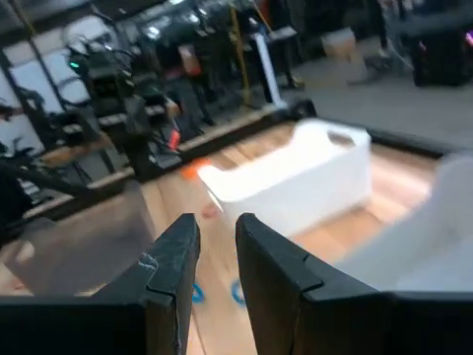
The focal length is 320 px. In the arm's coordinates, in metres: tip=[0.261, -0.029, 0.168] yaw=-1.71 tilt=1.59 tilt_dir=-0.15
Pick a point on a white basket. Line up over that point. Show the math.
White basket: pixel (303, 183)
Where the gripper would land: below the image
Offset right in the image ≈ 0.082 m
Offset up in the image ≈ 0.238 m
Image right, in the arm's axes = (cos(yaw), sin(yaw)) = (cos(-1.71), sin(-1.71)) = (-0.139, -0.990)
Image up, in the arm's axes = (-sin(yaw), cos(yaw)) = (0.990, -0.139)
Move = offset right * image right + offset up * image up = 0.082 * (-0.139, -0.990) + 0.238 * (0.990, -0.139) = (0.224, -0.114) m
Target = tip + move = (0.261, -0.029) + (0.224, -0.114) = (0.485, -0.143) m
Distance to move = sqrt(0.224^2 + (-0.114)^2) = 0.251 m
Lined up before moving (within 0.02 m)? 0.251 >= 0.02, so no
